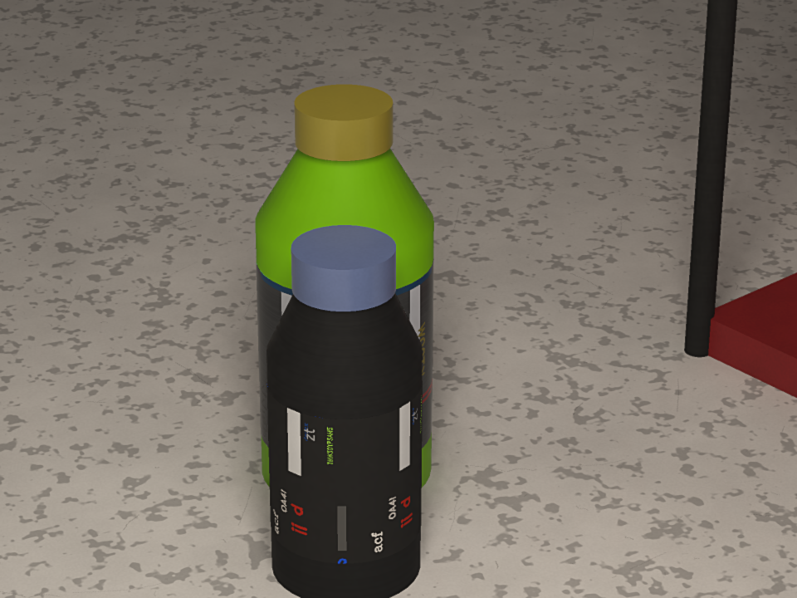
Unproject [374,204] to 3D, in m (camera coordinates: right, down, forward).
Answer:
(-0.007, -0.028, 0.684)

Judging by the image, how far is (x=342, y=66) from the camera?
107.7cm

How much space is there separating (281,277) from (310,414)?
6.1 centimetres

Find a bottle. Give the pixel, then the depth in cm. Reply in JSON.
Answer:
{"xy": [344, 422], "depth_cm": 64.6}

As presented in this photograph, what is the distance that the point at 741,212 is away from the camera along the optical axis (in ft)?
3.047

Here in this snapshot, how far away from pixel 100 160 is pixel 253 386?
0.215 metres

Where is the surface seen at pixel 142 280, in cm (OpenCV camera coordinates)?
(-9.8, -0.7, 87.0)

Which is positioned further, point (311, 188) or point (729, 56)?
point (729, 56)

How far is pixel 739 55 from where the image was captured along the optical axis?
1.093 metres

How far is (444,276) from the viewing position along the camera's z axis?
0.874 meters

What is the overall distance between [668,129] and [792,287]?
190mm

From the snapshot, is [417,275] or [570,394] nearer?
[417,275]

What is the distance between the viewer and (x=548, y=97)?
3.419 feet

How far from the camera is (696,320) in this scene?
0.810 metres

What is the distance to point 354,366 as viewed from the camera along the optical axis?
641mm

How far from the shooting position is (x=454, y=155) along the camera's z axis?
3.218 feet

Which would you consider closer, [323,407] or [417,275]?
[323,407]

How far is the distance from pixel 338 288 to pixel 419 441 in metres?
0.060
